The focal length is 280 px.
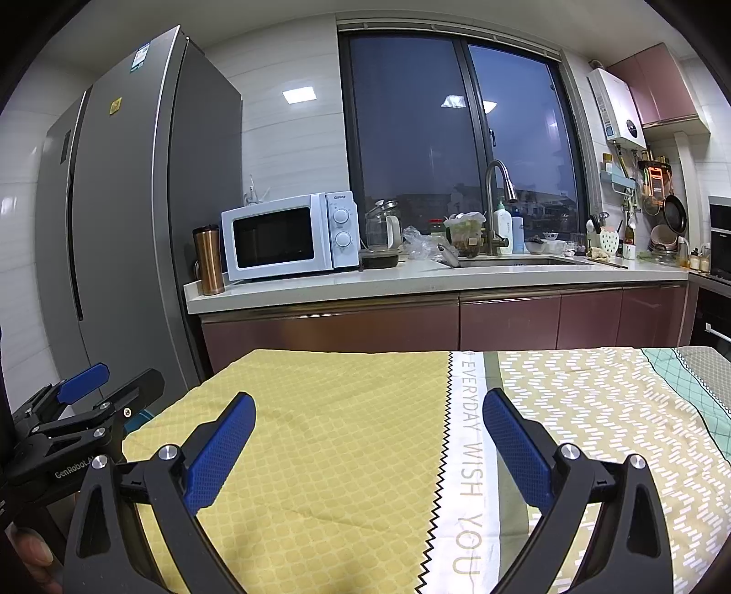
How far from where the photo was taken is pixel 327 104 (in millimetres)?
1002

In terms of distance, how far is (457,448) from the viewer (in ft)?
0.756

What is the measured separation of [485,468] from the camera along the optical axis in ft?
0.657

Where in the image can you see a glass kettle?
[382,228]

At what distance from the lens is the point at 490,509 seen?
0.516 feet

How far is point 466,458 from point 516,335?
1.961ft

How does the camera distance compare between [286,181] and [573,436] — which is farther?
[286,181]

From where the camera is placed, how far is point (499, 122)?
113.3 cm

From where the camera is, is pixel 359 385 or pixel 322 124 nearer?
pixel 359 385

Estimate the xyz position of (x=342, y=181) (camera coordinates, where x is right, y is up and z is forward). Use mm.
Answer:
(-111, 585, 1119)

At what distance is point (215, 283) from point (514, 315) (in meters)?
0.850

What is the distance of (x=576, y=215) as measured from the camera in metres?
1.291

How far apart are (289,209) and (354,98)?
2.742ft

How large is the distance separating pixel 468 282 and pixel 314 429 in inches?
21.62

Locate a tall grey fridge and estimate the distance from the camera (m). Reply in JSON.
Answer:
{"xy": [136, 219], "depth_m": 0.520}

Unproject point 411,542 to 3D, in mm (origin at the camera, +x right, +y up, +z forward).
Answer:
(30, -155, 143)

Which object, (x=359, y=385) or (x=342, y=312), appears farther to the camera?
(x=342, y=312)

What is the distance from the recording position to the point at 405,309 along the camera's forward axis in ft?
2.280

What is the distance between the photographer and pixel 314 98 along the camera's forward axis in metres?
0.988
